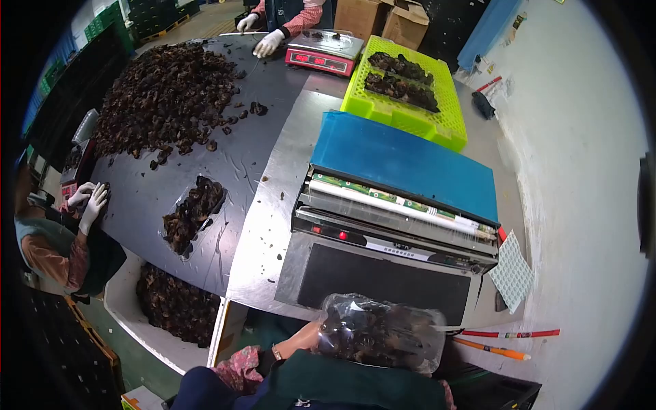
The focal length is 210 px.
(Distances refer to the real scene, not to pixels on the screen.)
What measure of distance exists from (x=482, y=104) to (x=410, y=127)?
71.0 cm

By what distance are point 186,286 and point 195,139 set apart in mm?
637

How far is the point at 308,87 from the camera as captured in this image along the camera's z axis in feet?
2.41

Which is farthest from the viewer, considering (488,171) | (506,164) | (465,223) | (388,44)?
(506,164)

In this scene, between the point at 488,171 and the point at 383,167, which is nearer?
the point at 383,167

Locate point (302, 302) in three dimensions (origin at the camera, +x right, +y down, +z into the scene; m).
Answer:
(-0.060, 0.187, 0.372)

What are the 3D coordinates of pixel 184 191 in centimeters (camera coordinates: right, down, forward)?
(-44.0, -4.1, 50.3)

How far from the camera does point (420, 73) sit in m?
0.54

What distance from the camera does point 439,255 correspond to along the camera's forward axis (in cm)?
42.0

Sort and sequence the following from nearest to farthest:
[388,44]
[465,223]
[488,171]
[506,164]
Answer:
1. [465,223]
2. [488,171]
3. [388,44]
4. [506,164]

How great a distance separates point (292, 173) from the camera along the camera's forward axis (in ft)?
1.92

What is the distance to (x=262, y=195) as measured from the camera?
0.55m

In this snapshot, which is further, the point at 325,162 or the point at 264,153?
the point at 264,153

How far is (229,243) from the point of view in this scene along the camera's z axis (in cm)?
48.6

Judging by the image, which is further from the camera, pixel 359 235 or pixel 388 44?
pixel 388 44

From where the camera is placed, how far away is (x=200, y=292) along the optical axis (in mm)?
749

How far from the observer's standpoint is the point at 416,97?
487 mm

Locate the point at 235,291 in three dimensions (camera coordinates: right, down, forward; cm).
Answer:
(-24.5, 21.4, 44.7)

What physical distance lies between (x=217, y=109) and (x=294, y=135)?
33.3 centimetres

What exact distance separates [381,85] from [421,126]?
0.16 metres

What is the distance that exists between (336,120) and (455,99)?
465 mm

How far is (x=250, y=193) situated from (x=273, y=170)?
0.09 meters

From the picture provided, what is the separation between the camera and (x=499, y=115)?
0.86 metres
